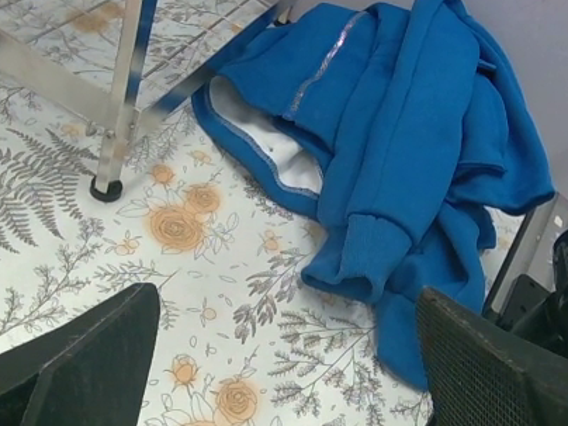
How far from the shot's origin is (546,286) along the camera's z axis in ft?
1.821

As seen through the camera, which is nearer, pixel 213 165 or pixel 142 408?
pixel 142 408

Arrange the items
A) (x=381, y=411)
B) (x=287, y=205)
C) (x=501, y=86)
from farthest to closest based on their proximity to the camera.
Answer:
(x=501, y=86) → (x=287, y=205) → (x=381, y=411)

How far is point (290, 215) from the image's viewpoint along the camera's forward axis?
1.572 ft

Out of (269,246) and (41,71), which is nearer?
(41,71)

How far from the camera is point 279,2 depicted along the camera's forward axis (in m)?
0.592

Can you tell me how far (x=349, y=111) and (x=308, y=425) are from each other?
0.917 ft

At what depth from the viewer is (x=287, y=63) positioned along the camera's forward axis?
54.8 cm

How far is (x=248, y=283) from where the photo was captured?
413 mm

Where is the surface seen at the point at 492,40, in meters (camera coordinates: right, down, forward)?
(0.215, -0.178, 0.569)

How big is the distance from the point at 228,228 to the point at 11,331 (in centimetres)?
17.6

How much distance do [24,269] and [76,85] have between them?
12.9 centimetres

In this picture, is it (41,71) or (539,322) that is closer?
(41,71)

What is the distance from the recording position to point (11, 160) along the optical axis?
1.327 ft

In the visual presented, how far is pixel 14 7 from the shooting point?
52.3 centimetres

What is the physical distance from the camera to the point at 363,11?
2.045 ft

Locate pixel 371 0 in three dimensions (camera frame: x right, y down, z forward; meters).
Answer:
(0.105, -0.253, 0.663)

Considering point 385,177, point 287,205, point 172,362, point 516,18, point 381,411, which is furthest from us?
point 516,18

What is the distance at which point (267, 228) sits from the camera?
458 millimetres

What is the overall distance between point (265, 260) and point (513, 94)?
288mm

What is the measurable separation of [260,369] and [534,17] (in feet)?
1.590

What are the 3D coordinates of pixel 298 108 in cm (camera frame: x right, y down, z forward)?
(1.4, -9.4, 50.6)

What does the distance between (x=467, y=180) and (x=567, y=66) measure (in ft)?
0.801
